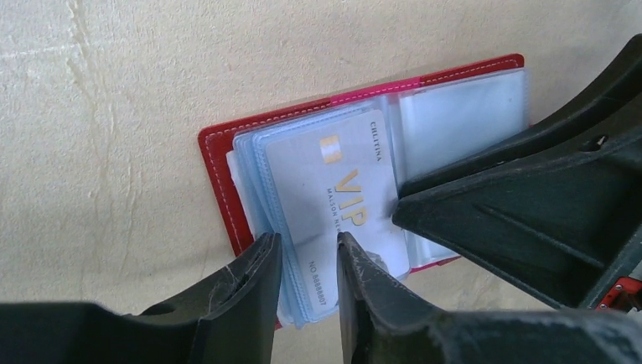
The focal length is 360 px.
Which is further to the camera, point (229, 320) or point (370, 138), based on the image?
point (370, 138)

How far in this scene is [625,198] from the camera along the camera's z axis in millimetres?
124

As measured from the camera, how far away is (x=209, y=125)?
148 mm

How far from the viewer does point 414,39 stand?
16.4 centimetres

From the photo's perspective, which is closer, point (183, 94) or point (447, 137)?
point (183, 94)

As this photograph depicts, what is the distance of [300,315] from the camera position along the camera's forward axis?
167 mm

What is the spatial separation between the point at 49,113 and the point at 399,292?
5.31 inches

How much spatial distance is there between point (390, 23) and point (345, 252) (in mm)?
105

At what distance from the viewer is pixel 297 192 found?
0.15 m

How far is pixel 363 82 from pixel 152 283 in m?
0.13

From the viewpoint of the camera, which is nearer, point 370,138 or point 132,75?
point 132,75

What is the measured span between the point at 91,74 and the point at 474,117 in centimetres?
16.3

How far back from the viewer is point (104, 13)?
0.13 metres

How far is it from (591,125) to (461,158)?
54 millimetres

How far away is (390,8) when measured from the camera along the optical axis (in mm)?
157

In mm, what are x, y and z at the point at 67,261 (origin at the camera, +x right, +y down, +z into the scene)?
(-103, 32, 146)

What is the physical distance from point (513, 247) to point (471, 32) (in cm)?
10.3

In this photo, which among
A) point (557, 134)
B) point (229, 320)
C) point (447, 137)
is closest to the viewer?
point (229, 320)

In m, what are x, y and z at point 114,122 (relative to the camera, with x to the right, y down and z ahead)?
(-0.079, -0.023, 0.137)

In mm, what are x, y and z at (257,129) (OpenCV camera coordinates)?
(-25, -21, 144)

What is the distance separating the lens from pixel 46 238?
14.2 centimetres

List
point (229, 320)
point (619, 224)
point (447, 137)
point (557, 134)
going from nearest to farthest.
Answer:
point (229, 320), point (619, 224), point (557, 134), point (447, 137)

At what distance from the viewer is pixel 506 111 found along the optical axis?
17.4cm
